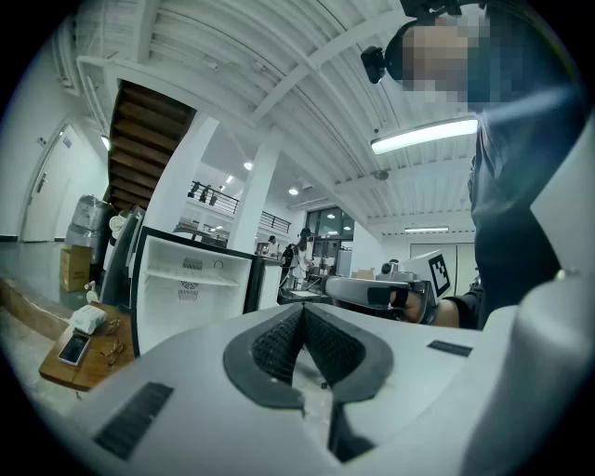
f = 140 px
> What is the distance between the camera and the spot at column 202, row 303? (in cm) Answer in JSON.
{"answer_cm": 57}
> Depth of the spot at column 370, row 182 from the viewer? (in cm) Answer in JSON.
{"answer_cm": 222}
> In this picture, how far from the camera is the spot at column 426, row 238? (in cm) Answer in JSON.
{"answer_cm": 412}
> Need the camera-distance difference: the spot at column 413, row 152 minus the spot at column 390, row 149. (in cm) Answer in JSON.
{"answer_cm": 24}
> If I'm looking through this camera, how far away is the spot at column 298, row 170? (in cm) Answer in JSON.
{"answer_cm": 219}
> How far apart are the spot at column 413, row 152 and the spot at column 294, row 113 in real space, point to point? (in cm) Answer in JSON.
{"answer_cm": 174}
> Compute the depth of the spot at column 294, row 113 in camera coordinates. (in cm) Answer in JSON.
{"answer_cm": 145}
